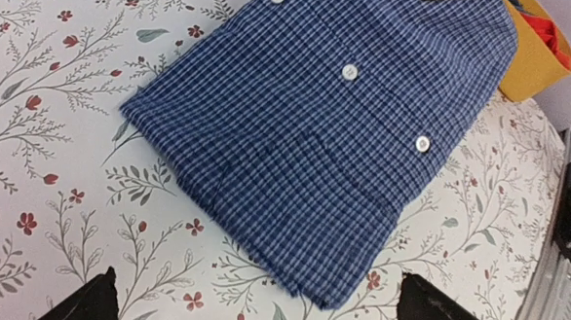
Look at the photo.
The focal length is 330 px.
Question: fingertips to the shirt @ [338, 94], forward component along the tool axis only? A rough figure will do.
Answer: About 170 mm along the axis.

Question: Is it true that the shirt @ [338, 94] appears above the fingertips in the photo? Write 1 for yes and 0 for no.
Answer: 1.

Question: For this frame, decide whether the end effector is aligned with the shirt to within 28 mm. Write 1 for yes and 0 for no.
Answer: 0

